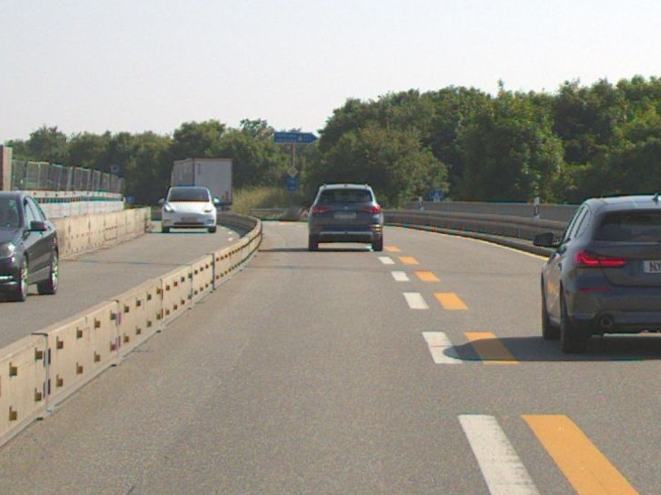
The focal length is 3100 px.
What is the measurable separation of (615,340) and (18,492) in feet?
41.0

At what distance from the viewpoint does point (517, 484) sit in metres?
16.1

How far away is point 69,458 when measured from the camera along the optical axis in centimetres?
1739

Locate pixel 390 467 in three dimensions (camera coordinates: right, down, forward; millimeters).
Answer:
(328, 1210, 17114)

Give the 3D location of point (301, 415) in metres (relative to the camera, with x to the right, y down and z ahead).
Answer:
(-0.20, 1.11, 20.72)

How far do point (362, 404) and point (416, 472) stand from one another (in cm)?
491

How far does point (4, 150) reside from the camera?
5680 cm

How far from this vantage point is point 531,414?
68.3 feet

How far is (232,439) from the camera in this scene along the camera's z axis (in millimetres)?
18776

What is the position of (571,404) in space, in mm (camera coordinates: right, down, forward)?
(1688, 1095, 21749)

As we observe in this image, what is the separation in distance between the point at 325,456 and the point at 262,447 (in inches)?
28.3

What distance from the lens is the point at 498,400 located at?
22262 mm

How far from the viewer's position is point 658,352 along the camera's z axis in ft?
93.6

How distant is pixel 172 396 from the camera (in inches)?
885

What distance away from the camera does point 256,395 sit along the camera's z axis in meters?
22.6

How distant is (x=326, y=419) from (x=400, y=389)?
298 centimetres
